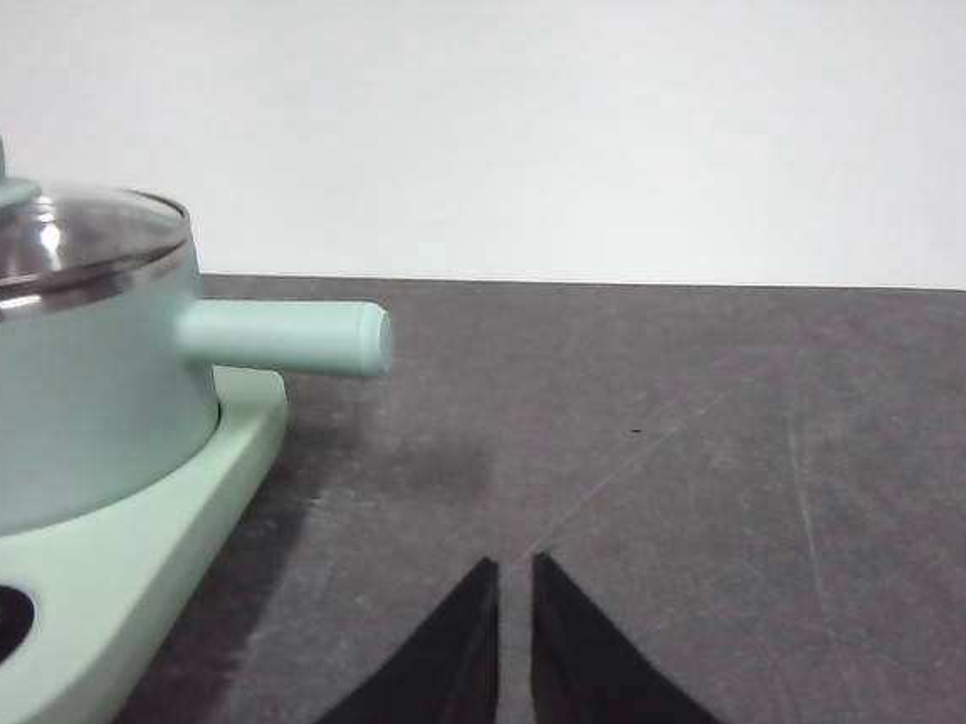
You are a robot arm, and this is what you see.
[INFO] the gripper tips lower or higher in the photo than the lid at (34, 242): lower
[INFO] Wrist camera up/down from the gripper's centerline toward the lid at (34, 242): up
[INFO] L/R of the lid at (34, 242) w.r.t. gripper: left
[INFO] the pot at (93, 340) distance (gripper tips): 8.6 in
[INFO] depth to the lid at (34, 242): 10.8 in
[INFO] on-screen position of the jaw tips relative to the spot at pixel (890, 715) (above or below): above
